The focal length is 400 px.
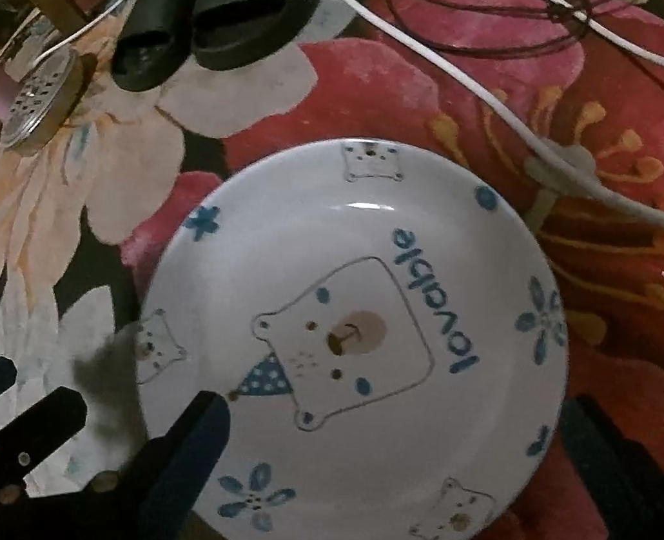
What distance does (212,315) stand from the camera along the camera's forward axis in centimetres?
19.1

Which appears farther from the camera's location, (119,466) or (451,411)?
(119,466)

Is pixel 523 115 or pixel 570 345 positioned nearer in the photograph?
pixel 570 345

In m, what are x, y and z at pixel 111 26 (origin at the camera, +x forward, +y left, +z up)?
(0.389, 0.301, 0.317)

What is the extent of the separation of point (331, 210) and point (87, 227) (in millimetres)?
224

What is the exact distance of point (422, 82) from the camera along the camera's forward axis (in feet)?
0.776

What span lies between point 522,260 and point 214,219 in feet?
0.465

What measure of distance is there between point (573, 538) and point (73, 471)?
0.345 meters

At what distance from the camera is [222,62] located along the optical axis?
0.914 feet

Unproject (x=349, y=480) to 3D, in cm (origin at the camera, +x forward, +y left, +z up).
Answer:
(15.8, -0.5, -9.3)

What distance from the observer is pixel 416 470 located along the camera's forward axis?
0.151 meters

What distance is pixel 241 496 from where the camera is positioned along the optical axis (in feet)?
0.511

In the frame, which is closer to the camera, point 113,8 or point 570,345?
point 570,345

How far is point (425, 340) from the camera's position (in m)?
0.166

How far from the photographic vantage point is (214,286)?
19.2cm

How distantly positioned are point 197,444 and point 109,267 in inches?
8.87

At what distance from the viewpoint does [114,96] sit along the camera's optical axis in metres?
0.328

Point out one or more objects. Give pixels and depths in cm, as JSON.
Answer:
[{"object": "top plate", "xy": [356, 357], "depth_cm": 17.3}]
